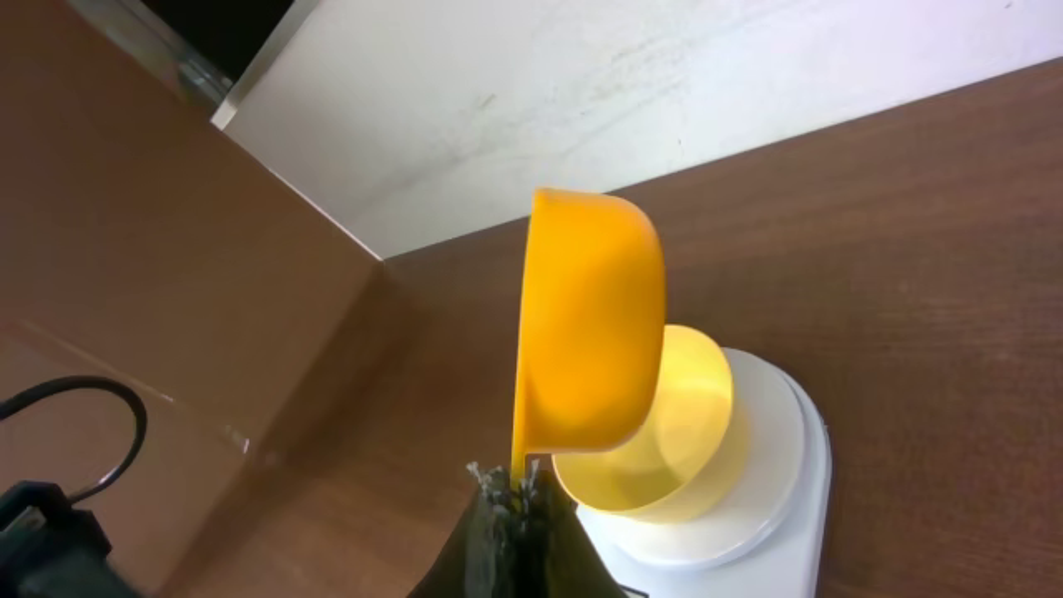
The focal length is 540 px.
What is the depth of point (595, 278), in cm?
9.9
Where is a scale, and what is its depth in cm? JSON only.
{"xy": [743, 550], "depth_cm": 27.5}
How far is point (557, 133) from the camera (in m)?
0.63
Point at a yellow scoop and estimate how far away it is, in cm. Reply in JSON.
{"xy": [592, 299], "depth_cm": 9.8}
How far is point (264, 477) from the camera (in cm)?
79.2
